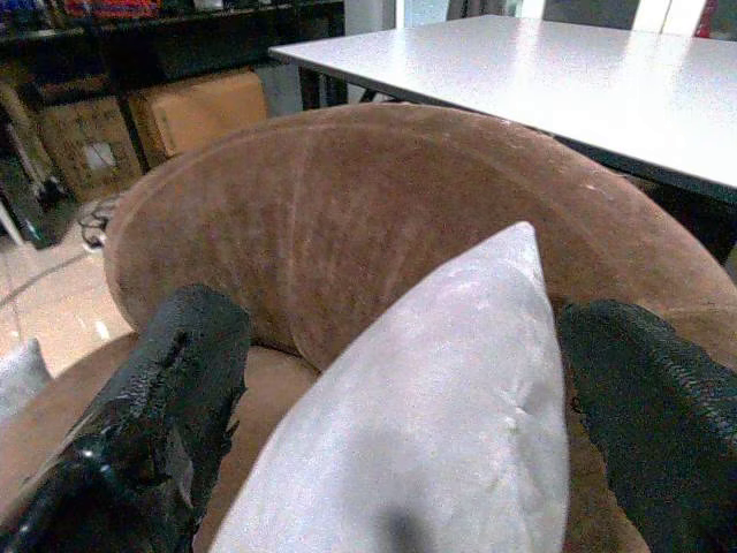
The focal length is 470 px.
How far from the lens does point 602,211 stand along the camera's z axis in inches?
15.73

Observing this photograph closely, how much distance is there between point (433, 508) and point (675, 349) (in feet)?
0.36

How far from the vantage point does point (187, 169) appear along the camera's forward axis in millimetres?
664

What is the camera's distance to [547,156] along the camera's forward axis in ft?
1.51

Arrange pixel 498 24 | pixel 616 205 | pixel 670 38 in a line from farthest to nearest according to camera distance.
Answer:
pixel 498 24, pixel 670 38, pixel 616 205

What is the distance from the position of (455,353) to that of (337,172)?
42.5 cm

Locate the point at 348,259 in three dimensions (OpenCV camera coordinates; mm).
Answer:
(-28, -17, 578)

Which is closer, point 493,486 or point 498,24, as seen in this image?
point 493,486

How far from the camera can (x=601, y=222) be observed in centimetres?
39.2

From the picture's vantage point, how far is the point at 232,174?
65.3 centimetres

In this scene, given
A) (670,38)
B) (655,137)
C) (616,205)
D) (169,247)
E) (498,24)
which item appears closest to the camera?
(616,205)

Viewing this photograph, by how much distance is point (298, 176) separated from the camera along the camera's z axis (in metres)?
0.63

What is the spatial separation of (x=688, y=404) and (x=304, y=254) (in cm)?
58.3

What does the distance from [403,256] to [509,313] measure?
280 millimetres

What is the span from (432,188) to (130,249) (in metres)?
0.45

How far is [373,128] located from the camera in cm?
58.8

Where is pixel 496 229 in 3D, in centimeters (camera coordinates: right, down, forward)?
(11.8, -4.1, 44.1)

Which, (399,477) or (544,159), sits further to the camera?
(544,159)

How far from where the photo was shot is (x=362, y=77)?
2.502 ft

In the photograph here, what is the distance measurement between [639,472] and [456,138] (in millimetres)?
477

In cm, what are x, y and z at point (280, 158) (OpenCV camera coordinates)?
(-12.5, -15.8, 64.2)

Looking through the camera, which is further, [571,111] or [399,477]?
[571,111]

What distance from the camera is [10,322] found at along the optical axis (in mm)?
1408
